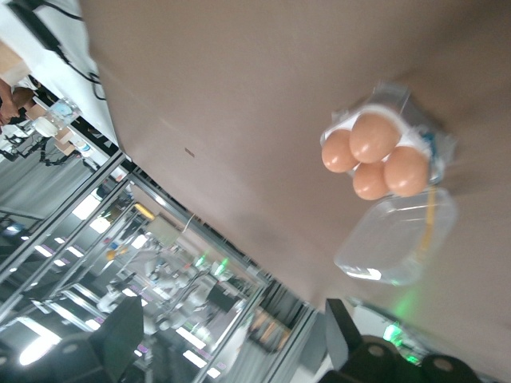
Q: How broad is the brown egg near (375, 135)?
1: 3.7 centimeters 2: 2.0 centimeters 3: 6.8 centimeters
A: 1
